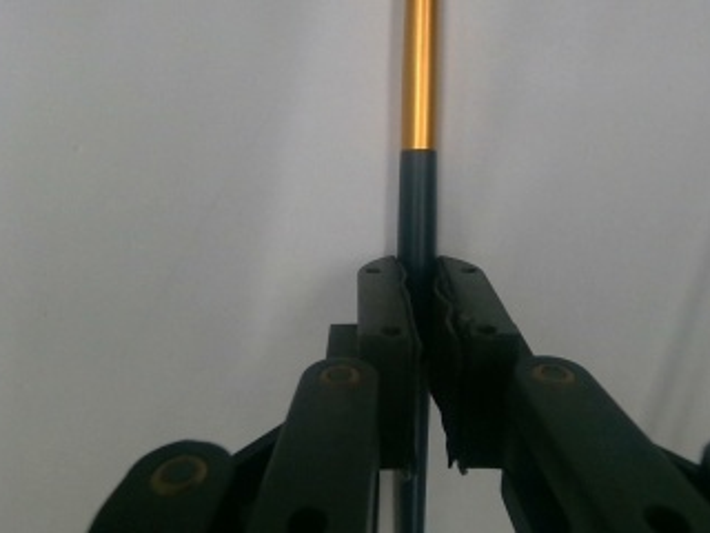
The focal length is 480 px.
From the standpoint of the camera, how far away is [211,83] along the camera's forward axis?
105 millimetres

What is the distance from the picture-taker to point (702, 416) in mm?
108

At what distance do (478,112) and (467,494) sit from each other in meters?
0.08

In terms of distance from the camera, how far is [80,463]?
0.403 ft

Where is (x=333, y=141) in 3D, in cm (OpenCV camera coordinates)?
(-0.4, -2.7, 10.5)

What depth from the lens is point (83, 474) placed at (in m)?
0.12

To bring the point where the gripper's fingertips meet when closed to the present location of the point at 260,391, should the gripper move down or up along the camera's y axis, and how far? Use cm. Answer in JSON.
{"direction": "down", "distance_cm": 2.3}

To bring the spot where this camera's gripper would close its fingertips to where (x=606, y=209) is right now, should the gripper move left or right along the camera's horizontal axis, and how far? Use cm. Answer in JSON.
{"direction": "right", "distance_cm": 4.1}

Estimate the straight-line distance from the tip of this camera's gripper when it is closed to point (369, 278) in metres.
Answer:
0.03

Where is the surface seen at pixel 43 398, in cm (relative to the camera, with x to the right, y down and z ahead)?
(-7.6, 3.2, 12.1)

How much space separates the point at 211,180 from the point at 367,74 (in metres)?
0.04

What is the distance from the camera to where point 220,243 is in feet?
0.36

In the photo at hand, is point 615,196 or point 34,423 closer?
point 615,196

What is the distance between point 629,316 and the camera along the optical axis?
0.346 feet

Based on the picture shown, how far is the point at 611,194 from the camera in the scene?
10.2cm

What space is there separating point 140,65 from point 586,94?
0.10m

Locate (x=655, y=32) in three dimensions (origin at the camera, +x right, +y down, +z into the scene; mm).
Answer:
(62, -48, 96)

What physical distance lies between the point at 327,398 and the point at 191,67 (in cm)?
8.0

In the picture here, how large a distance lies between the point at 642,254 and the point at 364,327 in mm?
70

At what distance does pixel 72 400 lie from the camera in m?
0.12

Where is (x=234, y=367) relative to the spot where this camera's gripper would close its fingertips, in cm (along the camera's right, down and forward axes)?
(-4.2, 1.7, 0.3)

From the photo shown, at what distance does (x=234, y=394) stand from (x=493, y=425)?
67 mm

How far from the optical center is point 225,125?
106mm

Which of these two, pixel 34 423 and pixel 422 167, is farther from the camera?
pixel 34 423

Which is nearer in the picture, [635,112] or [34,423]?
[635,112]
